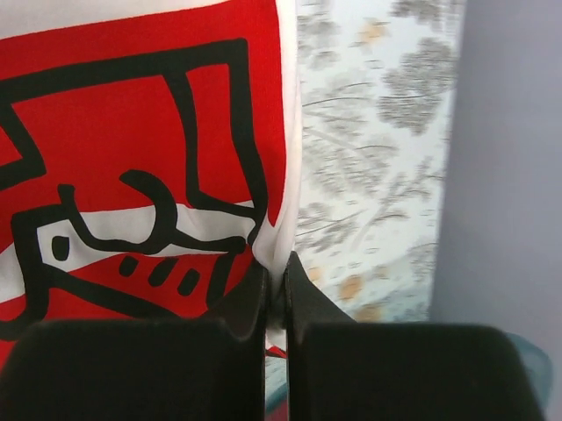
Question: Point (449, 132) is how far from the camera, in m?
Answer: 0.265 m.

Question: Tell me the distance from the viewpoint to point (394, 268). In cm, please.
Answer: 26.8 cm.

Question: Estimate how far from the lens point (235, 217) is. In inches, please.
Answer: 6.6 in.

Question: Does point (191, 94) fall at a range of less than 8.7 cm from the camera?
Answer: No.

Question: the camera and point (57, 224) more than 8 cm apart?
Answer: Yes.

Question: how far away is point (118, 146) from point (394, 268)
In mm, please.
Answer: 211 mm.

